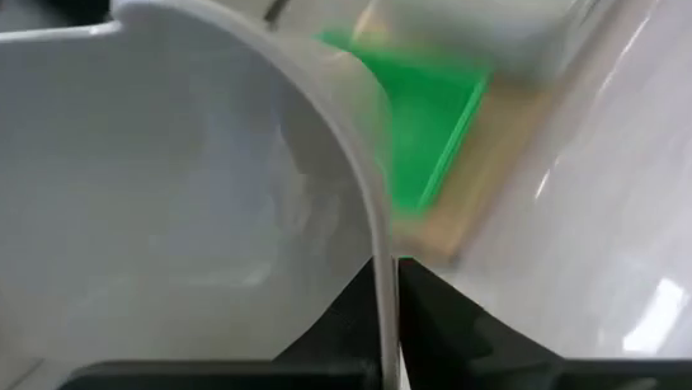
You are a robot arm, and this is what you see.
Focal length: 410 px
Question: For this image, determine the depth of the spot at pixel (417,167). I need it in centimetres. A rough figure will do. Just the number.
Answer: 36

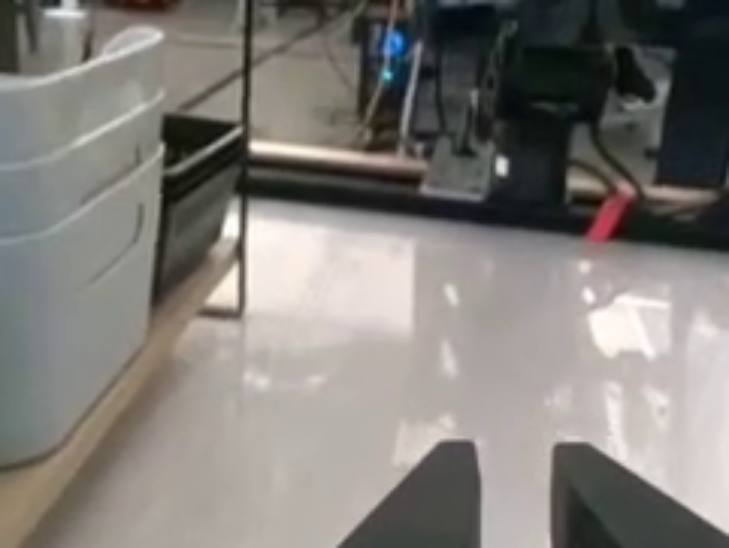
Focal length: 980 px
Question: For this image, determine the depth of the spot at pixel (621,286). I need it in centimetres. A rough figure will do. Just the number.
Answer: 52

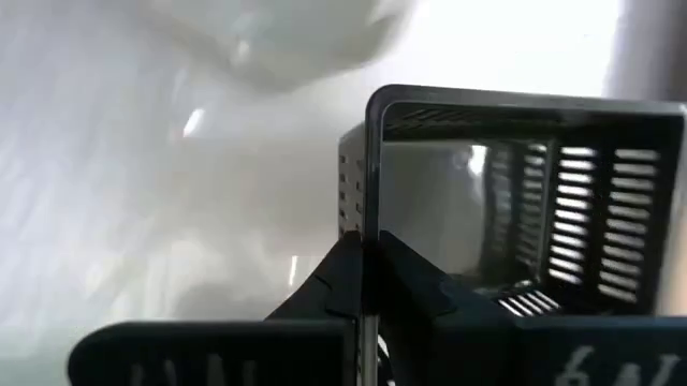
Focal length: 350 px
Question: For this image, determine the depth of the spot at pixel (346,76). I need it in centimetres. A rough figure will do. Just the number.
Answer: 22

